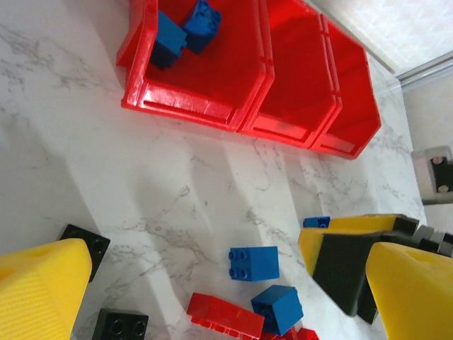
Vertical direction in the photo, the blue lego at column 255, row 263 to the blue brick at column 202, row 26: up.
The red lego at column 213, row 313 is the target; the vertical direction the blue brick at column 202, row 26 needs to travel in the image is down.
